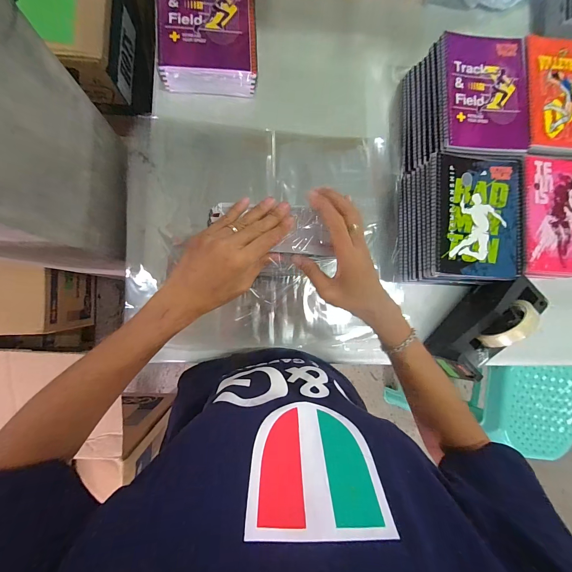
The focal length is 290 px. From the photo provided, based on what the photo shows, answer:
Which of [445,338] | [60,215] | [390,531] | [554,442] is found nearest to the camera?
[390,531]

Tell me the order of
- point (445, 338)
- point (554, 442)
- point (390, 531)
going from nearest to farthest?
point (390, 531), point (445, 338), point (554, 442)

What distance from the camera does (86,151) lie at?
50.3 cm

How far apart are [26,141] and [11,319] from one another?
73.7 cm

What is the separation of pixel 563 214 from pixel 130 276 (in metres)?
0.728

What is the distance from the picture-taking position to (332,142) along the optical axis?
0.537 meters

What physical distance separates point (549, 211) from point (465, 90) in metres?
0.244

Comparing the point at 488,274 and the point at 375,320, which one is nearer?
the point at 375,320

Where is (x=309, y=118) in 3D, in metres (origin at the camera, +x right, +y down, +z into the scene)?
(0.043, -0.306, 0.534)

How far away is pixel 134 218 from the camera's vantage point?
496 millimetres

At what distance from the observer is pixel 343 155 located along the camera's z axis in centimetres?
54.1

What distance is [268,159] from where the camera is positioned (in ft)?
1.754

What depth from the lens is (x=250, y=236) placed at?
1.002 feet

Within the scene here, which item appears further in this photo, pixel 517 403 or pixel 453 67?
pixel 517 403

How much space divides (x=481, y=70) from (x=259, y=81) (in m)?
0.371

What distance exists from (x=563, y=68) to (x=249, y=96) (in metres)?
0.536

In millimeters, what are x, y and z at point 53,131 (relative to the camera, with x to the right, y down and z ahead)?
(-335, -223, 422)

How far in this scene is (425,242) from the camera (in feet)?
1.606

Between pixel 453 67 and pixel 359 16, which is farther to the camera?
pixel 359 16

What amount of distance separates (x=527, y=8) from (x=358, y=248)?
71.5cm

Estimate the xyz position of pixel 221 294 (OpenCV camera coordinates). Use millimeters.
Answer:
(-68, 9, 310)

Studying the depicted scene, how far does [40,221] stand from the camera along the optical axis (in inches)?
15.99

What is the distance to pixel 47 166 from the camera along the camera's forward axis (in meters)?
0.414
